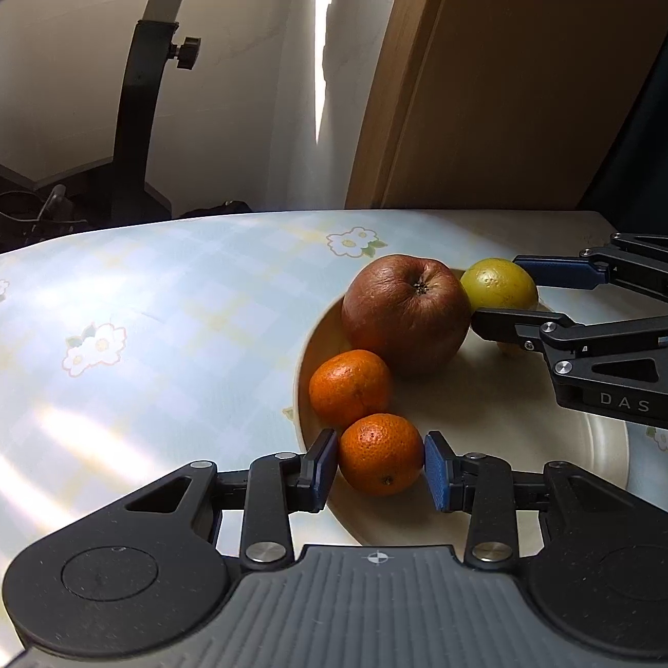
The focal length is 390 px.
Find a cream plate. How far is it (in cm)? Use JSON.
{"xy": [540, 437], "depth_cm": 21.5}
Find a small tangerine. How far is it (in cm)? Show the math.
Location: (380, 454)
Endpoints: (381, 413), (381, 496)
Span in pixels = 496 - 413 = 83 px
Physical span ~ 3.5 cm
Distance = focal length * physical span / span in pixels = 390 * 3.5 / 83 = 16.4 cm
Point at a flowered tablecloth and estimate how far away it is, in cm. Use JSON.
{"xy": [128, 308], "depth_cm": 20.7}
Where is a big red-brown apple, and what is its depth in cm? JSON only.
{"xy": [406, 313], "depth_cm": 17.7}
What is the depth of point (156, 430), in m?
0.17
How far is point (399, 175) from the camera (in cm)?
33.8
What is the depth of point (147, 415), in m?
0.17
